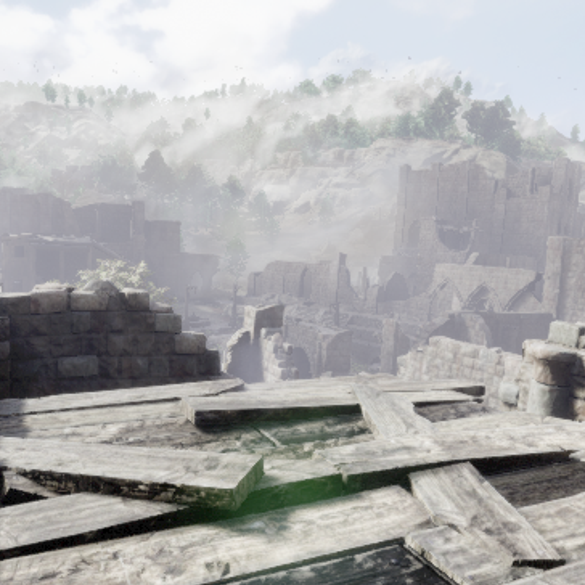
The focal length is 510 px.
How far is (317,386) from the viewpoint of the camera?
722cm

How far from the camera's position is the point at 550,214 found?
64.5m

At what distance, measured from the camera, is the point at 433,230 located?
209 ft

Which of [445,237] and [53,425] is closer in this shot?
[53,425]

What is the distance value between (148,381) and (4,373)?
264 centimetres

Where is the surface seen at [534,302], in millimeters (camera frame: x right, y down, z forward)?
(19705, 881, 44236)

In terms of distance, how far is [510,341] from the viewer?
3972 centimetres

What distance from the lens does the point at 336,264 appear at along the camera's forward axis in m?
60.3

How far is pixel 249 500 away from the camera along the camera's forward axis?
3.45 m

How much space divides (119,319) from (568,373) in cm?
786

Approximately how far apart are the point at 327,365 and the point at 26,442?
30875mm

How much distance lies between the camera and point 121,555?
2.85 m

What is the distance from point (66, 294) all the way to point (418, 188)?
7155 centimetres

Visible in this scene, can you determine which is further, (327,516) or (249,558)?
(327,516)

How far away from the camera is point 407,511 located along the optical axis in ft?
11.7

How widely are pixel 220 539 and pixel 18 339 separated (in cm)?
738

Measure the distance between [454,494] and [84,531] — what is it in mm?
2493

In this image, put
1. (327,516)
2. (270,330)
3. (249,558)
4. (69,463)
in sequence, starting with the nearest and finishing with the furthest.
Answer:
1. (249,558)
2. (327,516)
3. (69,463)
4. (270,330)

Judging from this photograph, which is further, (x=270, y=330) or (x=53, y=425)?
(x=270, y=330)

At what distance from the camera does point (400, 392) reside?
22.5 feet

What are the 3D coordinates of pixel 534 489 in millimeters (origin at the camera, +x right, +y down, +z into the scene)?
(1833, 1510, 4124)

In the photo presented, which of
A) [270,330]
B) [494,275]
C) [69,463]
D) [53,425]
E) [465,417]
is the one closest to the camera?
[69,463]

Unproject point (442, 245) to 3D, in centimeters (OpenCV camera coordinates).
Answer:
(1759, -560, 6284)
